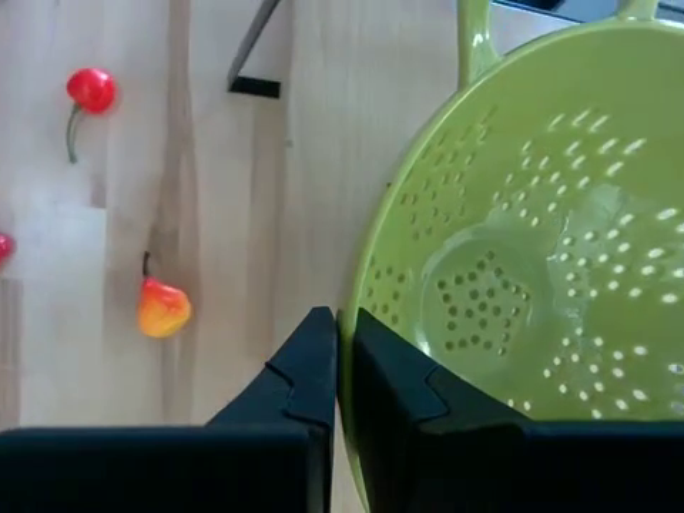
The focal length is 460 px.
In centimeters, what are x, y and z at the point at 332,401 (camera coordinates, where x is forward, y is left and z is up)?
(6.6, 0.1, -2.1)

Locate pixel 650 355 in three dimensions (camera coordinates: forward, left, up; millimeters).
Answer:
(162, -102, -33)

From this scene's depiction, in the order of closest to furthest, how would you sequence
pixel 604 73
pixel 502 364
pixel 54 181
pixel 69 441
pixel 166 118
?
pixel 69 441
pixel 604 73
pixel 502 364
pixel 54 181
pixel 166 118

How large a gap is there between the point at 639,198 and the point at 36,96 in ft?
0.978

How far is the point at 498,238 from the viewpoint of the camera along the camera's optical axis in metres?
0.159

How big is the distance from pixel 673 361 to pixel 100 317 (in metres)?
0.279

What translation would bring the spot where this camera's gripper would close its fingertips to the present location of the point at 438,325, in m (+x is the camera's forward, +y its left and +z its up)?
(0.044, -0.029, -0.004)

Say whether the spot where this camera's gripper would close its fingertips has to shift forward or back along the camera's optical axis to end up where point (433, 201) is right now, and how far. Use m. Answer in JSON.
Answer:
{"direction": "forward", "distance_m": 0.028}

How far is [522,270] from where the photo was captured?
0.163 meters

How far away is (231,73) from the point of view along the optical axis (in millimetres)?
293

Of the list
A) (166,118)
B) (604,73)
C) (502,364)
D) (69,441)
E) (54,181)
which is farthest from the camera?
(166,118)

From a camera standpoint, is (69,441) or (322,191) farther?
(322,191)

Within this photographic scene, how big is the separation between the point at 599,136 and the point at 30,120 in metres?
0.282

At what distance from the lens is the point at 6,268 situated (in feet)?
0.828

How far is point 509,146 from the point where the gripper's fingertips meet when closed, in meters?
0.074

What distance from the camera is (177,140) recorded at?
0.931ft

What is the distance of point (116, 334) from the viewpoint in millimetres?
276

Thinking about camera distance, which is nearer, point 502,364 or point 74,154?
point 502,364

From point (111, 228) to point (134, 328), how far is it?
0.063 m

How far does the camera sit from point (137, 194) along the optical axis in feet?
0.908

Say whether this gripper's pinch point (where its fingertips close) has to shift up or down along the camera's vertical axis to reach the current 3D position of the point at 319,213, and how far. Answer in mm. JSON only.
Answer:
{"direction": "up", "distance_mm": 34}

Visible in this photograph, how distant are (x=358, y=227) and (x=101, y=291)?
0.184m

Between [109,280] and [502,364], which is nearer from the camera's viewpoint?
[502,364]

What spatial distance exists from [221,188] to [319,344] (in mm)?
231

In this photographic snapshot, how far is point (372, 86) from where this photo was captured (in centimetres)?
17.2

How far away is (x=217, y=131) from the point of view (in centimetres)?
29.2

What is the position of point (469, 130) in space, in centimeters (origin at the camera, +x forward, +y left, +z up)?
(12.5, -3.3, 3.3)
